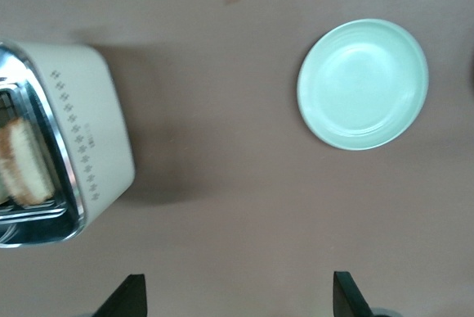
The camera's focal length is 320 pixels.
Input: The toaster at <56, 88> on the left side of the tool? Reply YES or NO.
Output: YES.
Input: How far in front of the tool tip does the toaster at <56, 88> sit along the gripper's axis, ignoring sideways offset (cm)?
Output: The toaster at <56, 88> is 21 cm ahead.
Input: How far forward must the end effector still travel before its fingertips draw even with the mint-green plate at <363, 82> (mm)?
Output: I'd say 354 mm.
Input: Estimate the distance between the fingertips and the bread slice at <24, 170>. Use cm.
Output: The gap is 33 cm.
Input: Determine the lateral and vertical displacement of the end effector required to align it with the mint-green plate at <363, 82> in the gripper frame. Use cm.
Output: Go 17 cm right and 16 cm up.
